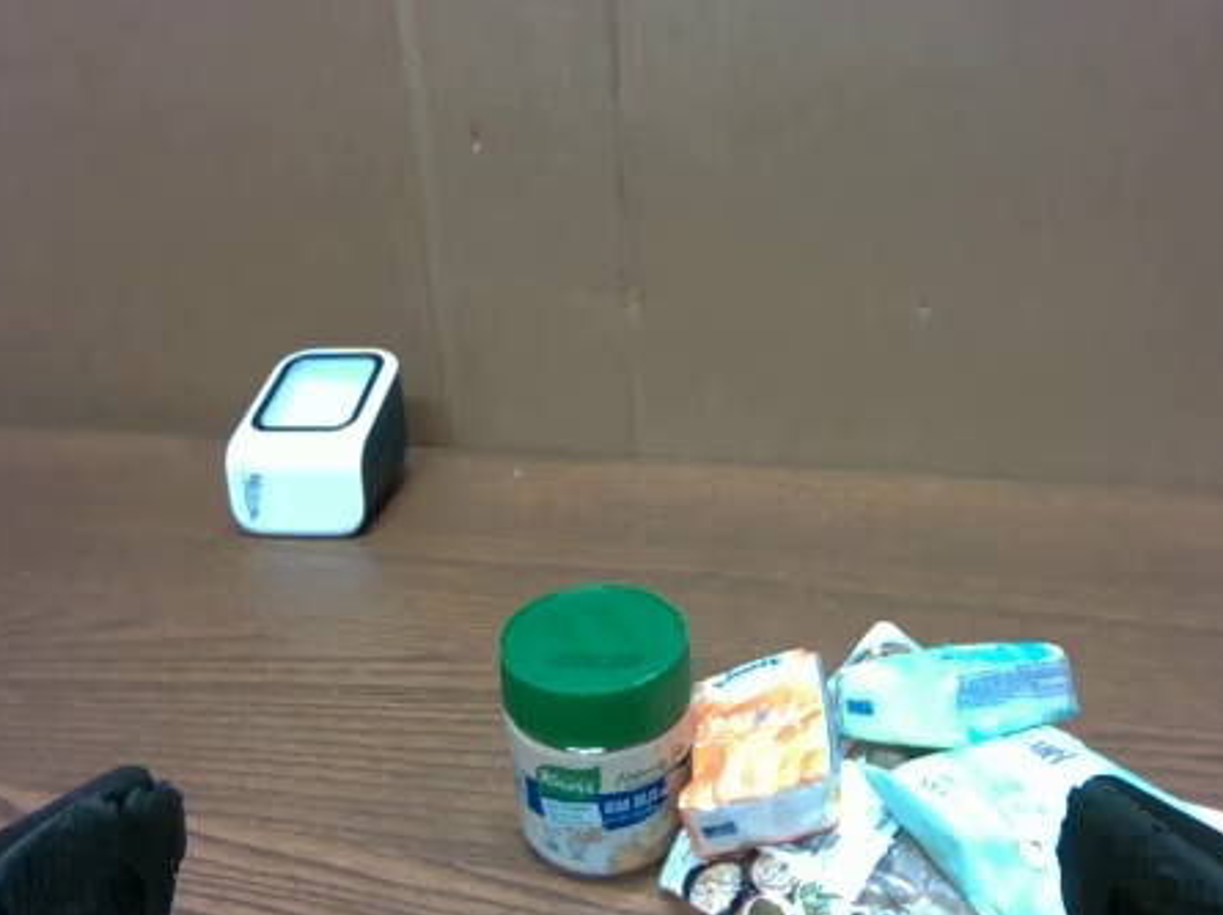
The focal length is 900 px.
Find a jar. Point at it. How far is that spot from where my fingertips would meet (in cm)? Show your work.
Where the fingertips would meet: at (636, 817), depth ≈ 9.5 cm
Jar: at (595, 644), depth ≈ 30.1 cm
Forward = object depth - fingertip depth = 30.1 - 9.5 = 20.6 cm
Right of the fingertips ≈ -1.4 cm
Down from the fingertips ≈ 1.7 cm
Distance = sqrt(forward^2 + right^2 + down^2) = sqrt(20.6^2 + (-1.4)^2 + 1.7^2) = 20.7 cm
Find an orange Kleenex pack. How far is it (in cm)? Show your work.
Pixel: (765, 773)
Edge pixels: (693, 765), (833, 736)
Span in pixels = sqrt((833 - 693)^2 + (765 - 736)^2) = 143 px
Physical span ≈ 4.7 cm
Depth = focal length * physical span / span in pixels = 900 * 4.7 / 143 = 29.6 cm
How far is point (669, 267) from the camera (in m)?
0.595
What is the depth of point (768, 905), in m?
0.281
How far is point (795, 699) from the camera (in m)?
0.314
